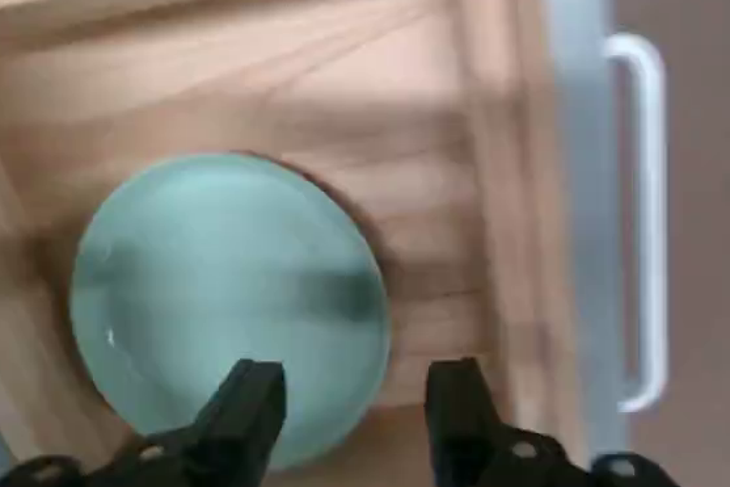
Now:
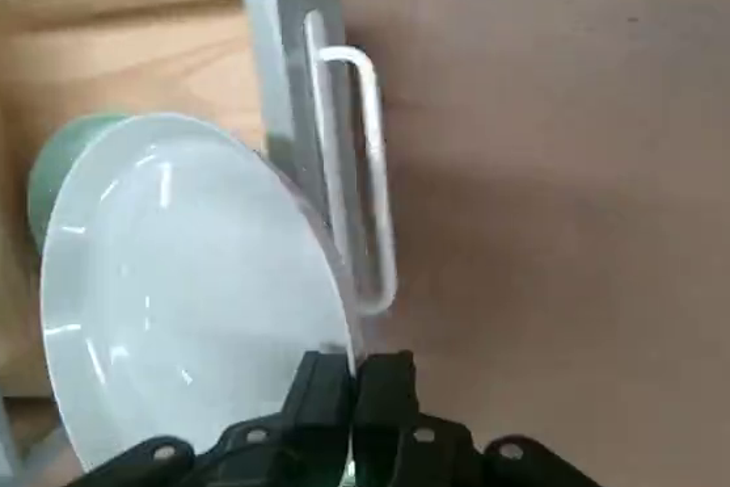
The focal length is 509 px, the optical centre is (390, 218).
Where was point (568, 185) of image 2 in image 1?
[708, 169]
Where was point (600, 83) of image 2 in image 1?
out of view
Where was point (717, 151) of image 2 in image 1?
out of view
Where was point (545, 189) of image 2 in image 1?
[681, 176]
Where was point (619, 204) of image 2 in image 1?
out of view
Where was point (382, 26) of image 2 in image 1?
out of view
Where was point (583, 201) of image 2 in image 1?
[726, 185]
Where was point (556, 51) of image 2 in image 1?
[700, 6]
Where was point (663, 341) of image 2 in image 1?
out of view
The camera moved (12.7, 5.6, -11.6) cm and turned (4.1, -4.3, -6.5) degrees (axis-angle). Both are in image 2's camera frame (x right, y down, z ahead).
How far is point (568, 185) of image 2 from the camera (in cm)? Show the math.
Same point in image 1: (708, 169)
Lens distortion: small
Corrected for the turn = (708, 169) rotated by (-4.1, 4.3, 6.5) degrees = (765, 244)
Disparity in x = 765 - 568 = 197 px
Pixels from centre = 765 - 390 = 375 px
Depth = (focal length * move right - pixels from centre * move ahead) / disparity = (509 * 12.7 - 375 * (-11.6)) / 197 = (6464.3 - (-4350)) / 197 = 10814.3 / 197 = 54.9 cm
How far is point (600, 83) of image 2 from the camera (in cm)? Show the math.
Same point in image 1: out of view, so can't triangulate
Depth by eye ~ 50.8 cm
